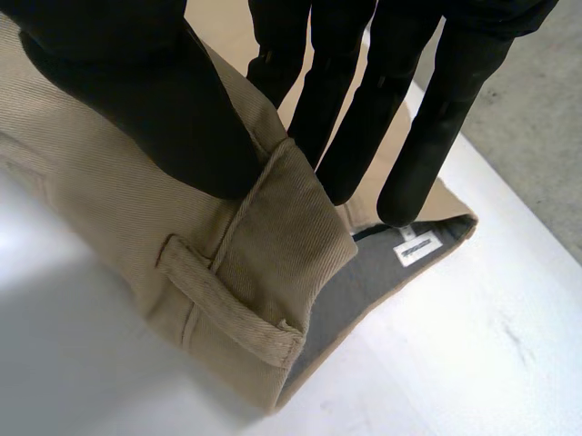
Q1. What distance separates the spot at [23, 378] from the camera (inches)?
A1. 4.7 in

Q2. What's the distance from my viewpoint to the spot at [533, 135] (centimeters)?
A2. 57.9 cm

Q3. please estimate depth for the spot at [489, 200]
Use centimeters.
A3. 50.1 cm

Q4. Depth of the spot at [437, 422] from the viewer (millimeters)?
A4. 204 mm

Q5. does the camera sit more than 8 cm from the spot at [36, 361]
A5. Yes

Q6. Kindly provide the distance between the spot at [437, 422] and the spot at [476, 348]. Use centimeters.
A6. 8.7 cm

